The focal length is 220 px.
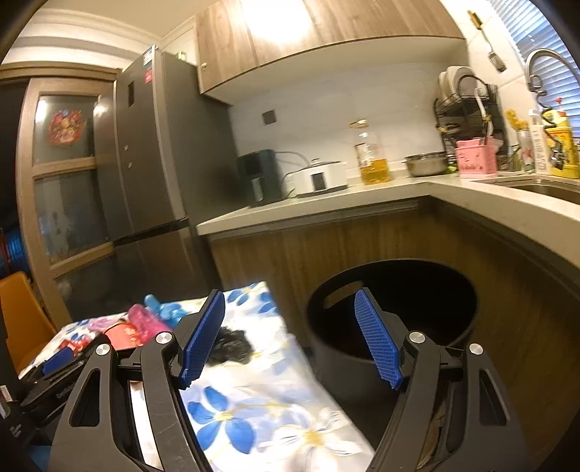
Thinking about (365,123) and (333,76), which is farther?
(333,76)

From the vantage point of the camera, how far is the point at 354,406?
0.625ft

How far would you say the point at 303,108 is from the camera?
3.988 ft

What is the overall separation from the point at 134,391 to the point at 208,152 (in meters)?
1.14

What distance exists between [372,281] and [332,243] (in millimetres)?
480

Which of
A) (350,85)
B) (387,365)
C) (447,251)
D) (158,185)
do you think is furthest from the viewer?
(350,85)

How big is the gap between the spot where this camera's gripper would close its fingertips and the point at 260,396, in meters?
0.18

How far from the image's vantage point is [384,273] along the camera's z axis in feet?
1.13

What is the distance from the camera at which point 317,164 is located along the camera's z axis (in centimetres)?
101.5

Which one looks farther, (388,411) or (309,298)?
(309,298)

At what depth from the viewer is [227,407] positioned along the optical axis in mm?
202

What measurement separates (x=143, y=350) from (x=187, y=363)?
0.02m

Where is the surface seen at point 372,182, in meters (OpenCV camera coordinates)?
(0.410, -0.269, 1.021)

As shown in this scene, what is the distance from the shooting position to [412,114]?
103.2 centimetres

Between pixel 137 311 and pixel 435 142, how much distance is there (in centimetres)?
151.1

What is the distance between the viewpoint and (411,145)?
108.9cm

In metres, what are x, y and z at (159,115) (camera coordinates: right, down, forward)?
(-0.568, -0.535, 0.759)

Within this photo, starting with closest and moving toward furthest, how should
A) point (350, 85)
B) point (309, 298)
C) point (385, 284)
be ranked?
point (309, 298) → point (385, 284) → point (350, 85)

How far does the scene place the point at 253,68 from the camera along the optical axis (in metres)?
0.90

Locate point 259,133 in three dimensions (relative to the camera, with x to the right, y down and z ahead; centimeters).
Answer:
(-19.1, -67.0, 133.5)

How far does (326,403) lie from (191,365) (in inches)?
7.93

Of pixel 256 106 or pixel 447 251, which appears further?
pixel 256 106

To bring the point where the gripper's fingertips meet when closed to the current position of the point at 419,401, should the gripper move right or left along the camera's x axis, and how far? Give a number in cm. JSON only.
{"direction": "right", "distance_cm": 3.6}

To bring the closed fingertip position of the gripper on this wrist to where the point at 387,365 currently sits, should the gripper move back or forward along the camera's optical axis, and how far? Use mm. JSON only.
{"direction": "back", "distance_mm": 58}

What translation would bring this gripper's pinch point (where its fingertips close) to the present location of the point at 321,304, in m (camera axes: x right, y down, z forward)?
(0.046, 0.060, 0.183)

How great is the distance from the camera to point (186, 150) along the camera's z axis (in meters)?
0.93

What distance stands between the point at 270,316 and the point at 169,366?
0.35m
